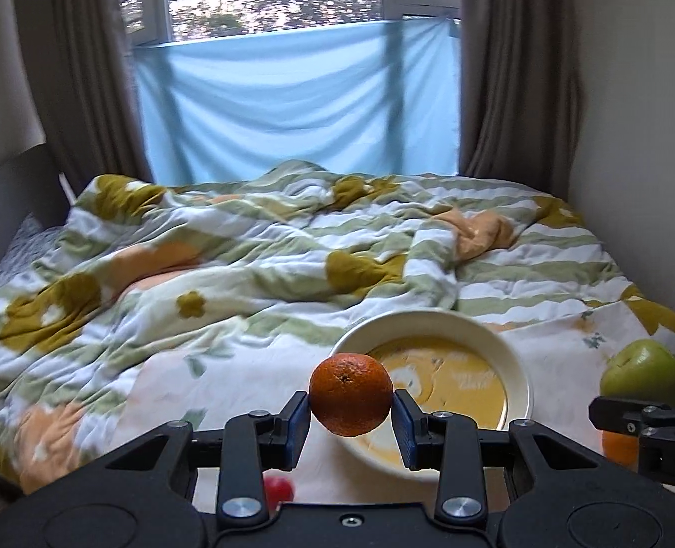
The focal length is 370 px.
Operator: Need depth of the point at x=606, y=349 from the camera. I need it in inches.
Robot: Looks like 13.9 in.
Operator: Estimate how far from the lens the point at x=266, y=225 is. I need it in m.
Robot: Approximately 0.928 m.
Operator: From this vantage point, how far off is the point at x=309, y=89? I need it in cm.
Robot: 130.3 cm.
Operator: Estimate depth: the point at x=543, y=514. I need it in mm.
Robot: Around 49 mm.
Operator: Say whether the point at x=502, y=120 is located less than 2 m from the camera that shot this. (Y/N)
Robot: Y
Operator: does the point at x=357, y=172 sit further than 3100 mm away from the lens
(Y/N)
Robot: N
